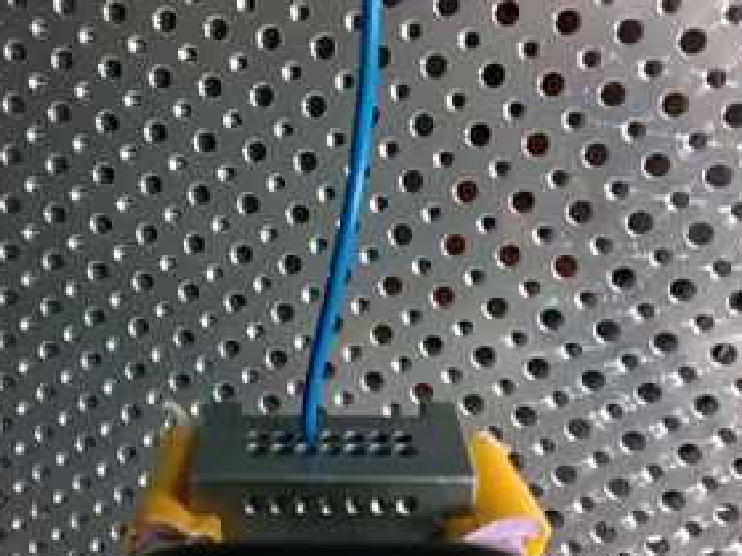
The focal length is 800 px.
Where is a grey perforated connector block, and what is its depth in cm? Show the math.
Pixel: (368, 485)
Endpoints: (192, 472), (472, 472)
Apparent span = 472 - 192 = 280 px
Real span ~ 4.0 cm
Distance = focal length * real span / apparent span = 800 * 4.0 / 280 = 11.4 cm
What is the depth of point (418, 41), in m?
0.277
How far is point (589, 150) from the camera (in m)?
0.279
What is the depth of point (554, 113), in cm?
27.5
